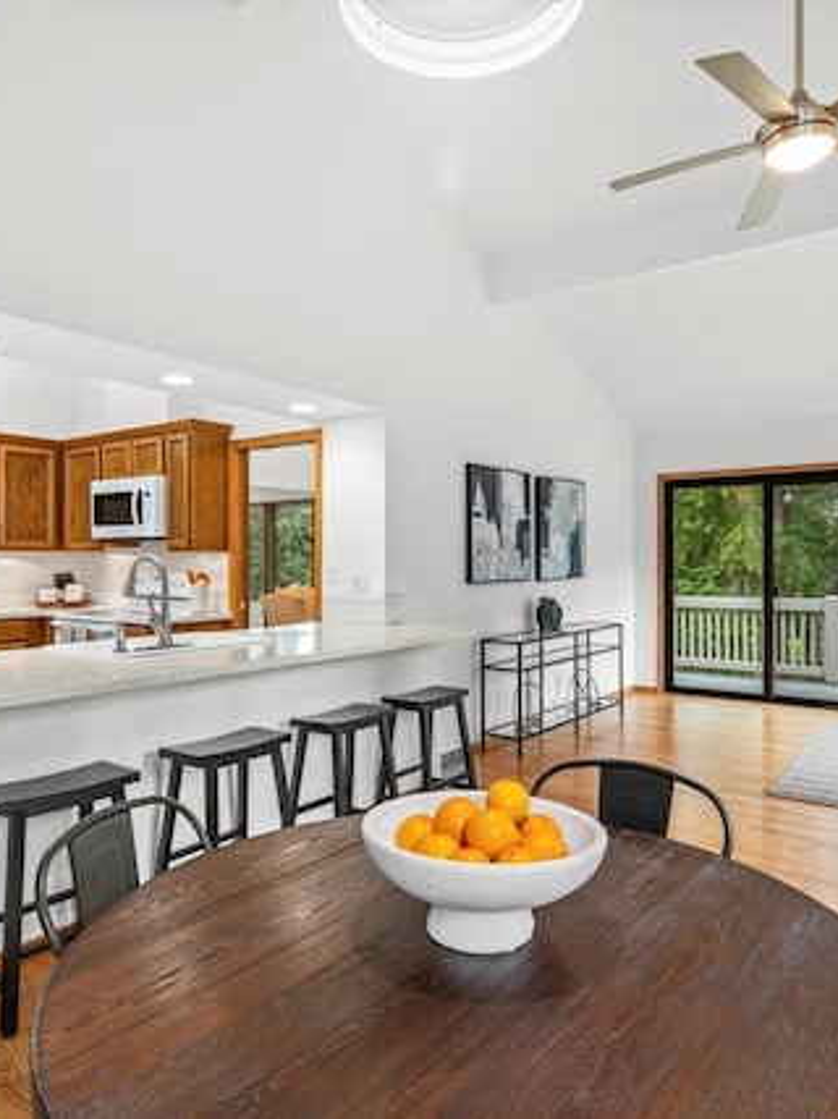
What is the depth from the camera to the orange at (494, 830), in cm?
124.4
